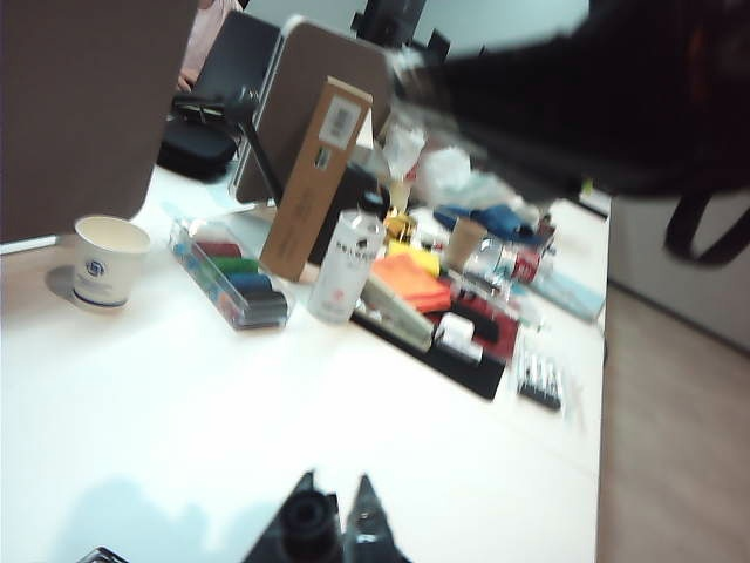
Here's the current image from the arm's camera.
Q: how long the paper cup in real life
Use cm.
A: About 9.8 cm
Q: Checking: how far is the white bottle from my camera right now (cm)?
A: About 70.4 cm
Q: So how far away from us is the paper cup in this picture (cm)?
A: About 53.7 cm
